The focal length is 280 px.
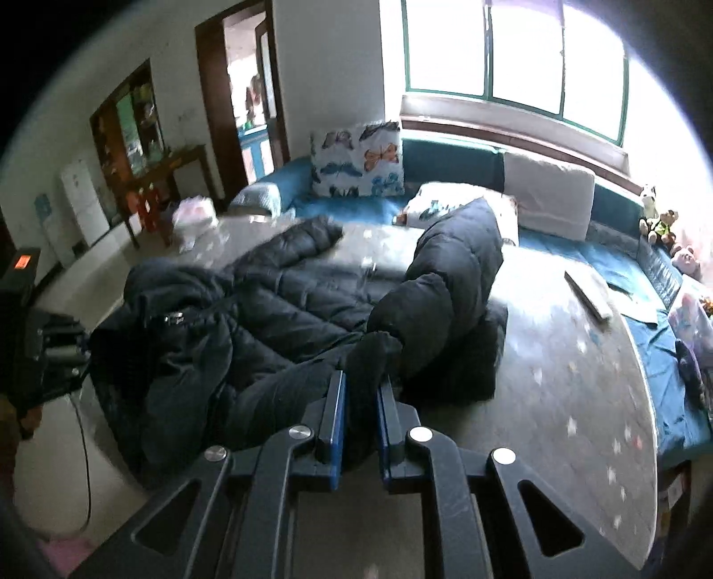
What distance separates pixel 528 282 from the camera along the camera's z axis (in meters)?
0.459

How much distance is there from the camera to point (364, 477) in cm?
24.0

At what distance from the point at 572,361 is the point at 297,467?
0.428 meters

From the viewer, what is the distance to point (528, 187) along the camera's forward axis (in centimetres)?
131.6

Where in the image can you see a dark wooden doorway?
(243,103)

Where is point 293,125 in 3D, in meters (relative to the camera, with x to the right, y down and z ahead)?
(-0.530, -1.489, 1.868)

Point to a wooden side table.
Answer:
(178, 165)

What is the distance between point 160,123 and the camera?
1.814 meters

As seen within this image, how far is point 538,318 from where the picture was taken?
0.390 metres

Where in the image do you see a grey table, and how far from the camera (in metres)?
[579,370], 0.300 metres

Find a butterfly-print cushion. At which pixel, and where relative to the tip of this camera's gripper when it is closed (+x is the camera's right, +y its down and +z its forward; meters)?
(357,158), offset (-0.004, -1.033, 1.543)

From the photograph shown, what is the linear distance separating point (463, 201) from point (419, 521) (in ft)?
4.740

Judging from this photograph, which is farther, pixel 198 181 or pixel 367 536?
pixel 198 181

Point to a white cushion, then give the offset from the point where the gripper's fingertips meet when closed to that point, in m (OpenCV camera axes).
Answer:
(551, 196), offset (1.182, -0.698, 1.131)

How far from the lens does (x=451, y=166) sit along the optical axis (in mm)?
1542

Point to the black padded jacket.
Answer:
[290, 290]

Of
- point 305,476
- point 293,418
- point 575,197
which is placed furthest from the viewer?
point 575,197

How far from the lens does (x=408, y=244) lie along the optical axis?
571 millimetres

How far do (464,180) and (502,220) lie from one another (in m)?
0.517

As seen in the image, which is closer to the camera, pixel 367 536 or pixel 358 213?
pixel 367 536

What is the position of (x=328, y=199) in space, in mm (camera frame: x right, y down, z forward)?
(-199, -720, 1768)

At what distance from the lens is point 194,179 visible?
2.404 metres

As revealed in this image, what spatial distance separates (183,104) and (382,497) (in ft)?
10.116
